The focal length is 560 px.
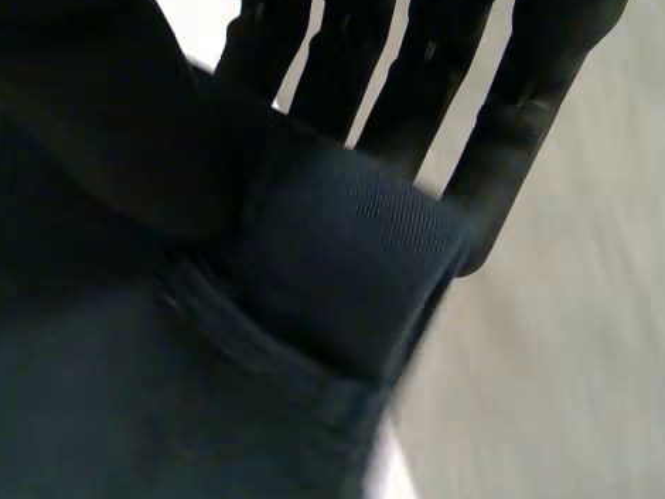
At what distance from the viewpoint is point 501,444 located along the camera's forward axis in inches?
25.40

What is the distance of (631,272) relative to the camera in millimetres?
599

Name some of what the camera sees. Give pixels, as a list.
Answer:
- navy cloth [330,263]

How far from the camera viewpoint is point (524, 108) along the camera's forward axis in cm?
12.8

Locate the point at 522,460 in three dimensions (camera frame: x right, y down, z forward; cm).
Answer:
(21.2, 23.7, 63.9)

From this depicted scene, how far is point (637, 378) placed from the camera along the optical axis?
1.974ft

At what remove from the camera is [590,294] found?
61.1 cm

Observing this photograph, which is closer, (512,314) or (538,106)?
(538,106)

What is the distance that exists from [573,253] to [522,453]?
229mm

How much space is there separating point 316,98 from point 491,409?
1.908 feet

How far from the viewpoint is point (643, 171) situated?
593 mm

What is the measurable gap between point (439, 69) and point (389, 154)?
0.023 metres

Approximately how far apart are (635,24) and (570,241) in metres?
0.225

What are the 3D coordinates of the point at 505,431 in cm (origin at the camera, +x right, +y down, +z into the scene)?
(19.4, 20.6, 64.3)

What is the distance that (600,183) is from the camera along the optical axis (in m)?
0.604

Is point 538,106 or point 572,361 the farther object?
point 572,361

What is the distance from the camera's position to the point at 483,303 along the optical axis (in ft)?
2.116
